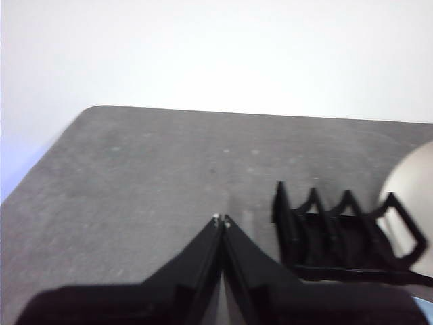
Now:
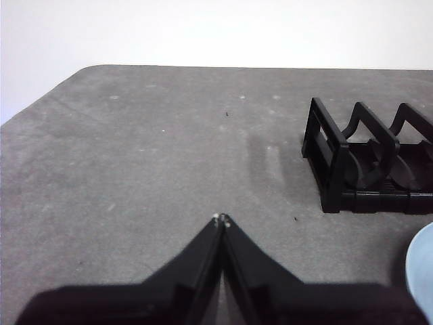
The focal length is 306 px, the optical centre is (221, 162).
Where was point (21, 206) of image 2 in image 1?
[50, 271]
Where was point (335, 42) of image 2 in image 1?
[310, 95]
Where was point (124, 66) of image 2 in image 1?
[123, 107]
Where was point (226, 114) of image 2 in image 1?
[212, 171]
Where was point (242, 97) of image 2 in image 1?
[226, 150]
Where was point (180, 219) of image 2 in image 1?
hidden
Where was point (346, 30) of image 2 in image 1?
[319, 85]
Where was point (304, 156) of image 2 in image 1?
[272, 221]
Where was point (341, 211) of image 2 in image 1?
hidden
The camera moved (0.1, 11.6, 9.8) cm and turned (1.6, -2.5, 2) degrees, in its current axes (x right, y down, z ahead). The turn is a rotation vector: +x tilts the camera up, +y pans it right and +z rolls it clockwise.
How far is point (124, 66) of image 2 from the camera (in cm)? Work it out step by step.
Same point in image 1: (123, 107)
Lens distortion: small
Without the rotation = (123, 107) rotated by (-1.6, 2.5, -2) degrees = (136, 120)
Parallax in y = 120 − 66 = 54 px
Pixels from centre = 120 − 162 = -42 px
Depth = (focal length × move down − pixels from centre × move ahead) ÷ parallax = (306 × 11.6 − (-42) × 9.8) ÷ 54 = (3549.6 − (-411.6)) ÷ 54 = 3961.2 ÷ 54 = 73.4 cm
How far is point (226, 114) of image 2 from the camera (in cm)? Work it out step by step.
Same point in image 1: (212, 171)
Lens distortion: small
Without the rotation = (212, 171) rotated by (-1.6, 2.5, -2) degrees = (226, 180)
Parallax in y = 180 − 114 = 66 px
Pixels from centre = 180 − 162 = 18 px
Depth = (focal length × move down − pixels from centre × move ahead) ÷ parallax = (306 × 11.6 − 18 × 9.8) ÷ 66 = (3549.6 − 176.4) ÷ 66 = 3373.2 ÷ 66 = 51.1 cm
